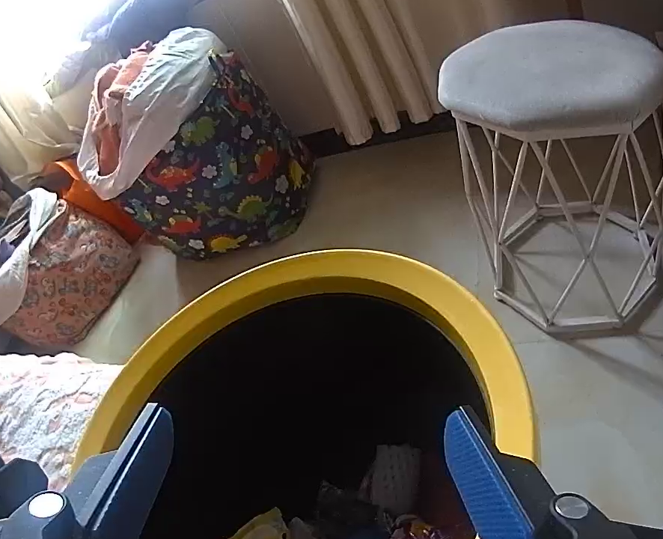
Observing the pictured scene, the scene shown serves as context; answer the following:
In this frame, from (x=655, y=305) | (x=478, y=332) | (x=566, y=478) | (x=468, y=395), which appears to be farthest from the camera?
(x=655, y=305)

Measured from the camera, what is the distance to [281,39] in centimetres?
118.7

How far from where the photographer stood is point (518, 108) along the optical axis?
0.49 m

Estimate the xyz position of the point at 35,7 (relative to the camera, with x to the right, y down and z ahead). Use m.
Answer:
(-1.248, -1.163, 1.434)

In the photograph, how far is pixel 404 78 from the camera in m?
1.11

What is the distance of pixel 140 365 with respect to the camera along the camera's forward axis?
0.30 m

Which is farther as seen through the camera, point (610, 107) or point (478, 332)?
point (610, 107)

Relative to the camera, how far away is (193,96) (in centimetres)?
99.1

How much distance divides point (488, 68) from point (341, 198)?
74.4cm

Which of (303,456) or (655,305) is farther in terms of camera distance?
(655,305)

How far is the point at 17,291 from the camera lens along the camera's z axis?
3.887 ft

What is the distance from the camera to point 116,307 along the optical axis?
4.694 ft

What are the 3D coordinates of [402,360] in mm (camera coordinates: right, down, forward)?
(47, 60, 297)

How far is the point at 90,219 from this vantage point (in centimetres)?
148.1

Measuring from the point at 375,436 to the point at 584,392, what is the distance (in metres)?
0.48

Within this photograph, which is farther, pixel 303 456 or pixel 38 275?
pixel 38 275

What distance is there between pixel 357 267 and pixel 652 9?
1.18m

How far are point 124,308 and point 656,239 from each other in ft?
4.74

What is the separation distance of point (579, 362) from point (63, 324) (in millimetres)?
1456

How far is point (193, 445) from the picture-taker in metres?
0.31

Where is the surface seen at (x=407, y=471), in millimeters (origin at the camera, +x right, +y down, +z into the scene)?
(67, 172, 365)

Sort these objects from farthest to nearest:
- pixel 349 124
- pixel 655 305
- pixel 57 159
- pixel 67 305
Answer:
pixel 57 159 > pixel 67 305 > pixel 349 124 > pixel 655 305

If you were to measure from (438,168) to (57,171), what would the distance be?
1.32 metres
